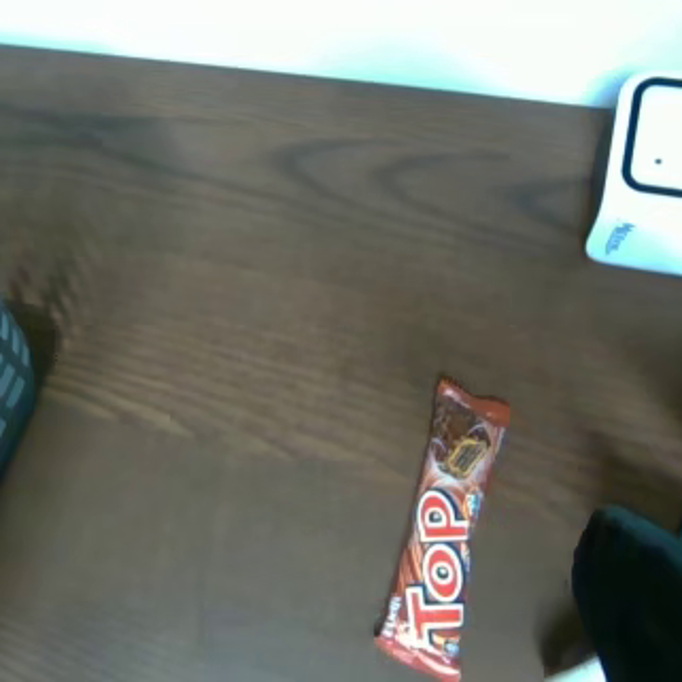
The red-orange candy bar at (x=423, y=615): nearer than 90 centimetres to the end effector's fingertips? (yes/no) Yes
